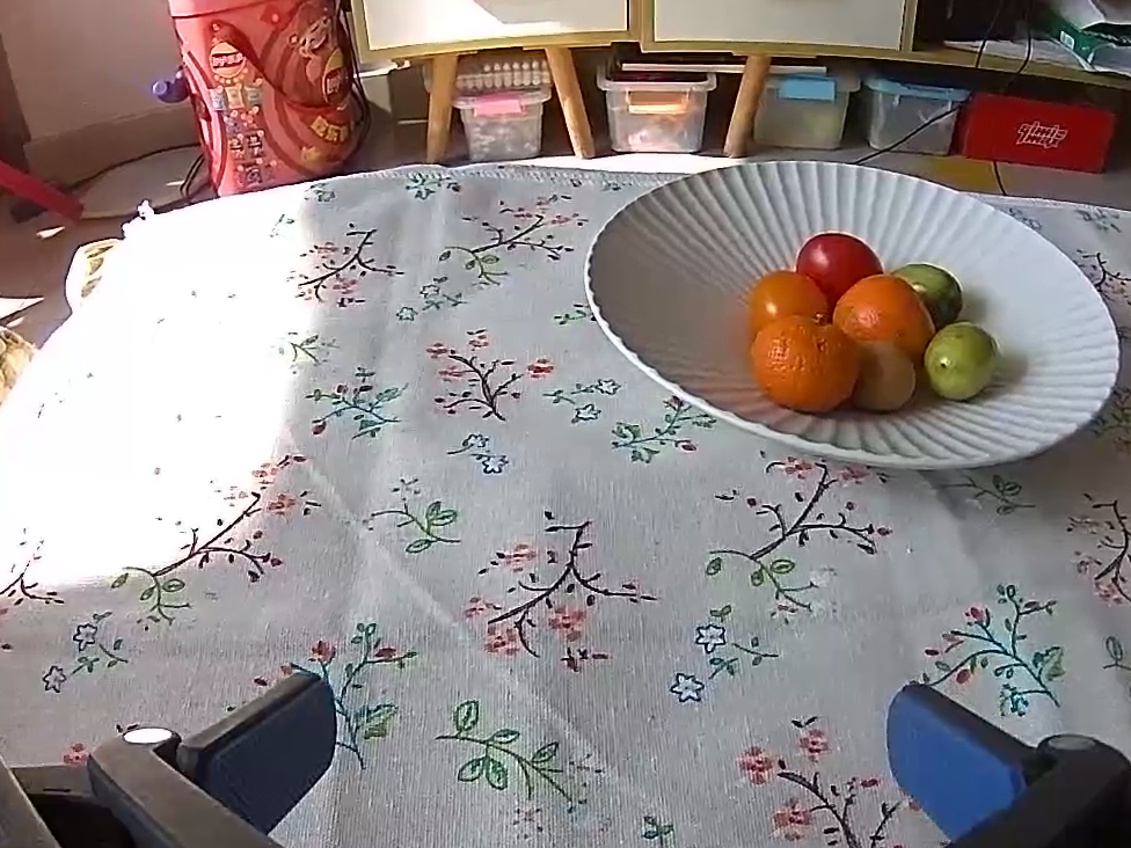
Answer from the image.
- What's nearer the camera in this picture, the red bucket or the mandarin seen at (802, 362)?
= mandarin
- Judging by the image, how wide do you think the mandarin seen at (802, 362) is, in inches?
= 1.4
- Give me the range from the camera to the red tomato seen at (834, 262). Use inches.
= 12.8
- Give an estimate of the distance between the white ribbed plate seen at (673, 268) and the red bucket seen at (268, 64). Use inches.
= 38.8
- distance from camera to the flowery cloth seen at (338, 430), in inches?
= 12.1
